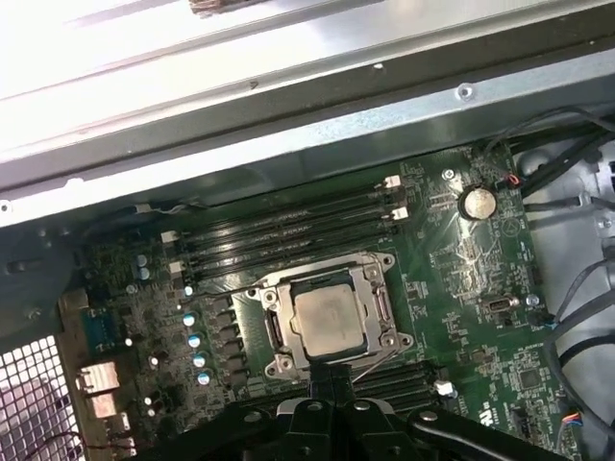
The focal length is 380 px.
The silvery cpu cover near <378, 291> appears at a camera distance of 0.250 meters.
The range offset of point <158, 388> beyond point <25, 313> is 0.070 meters.
Seen from the camera, point <86, 114> lies further off than point <70, 346> by about 0.048 meters.
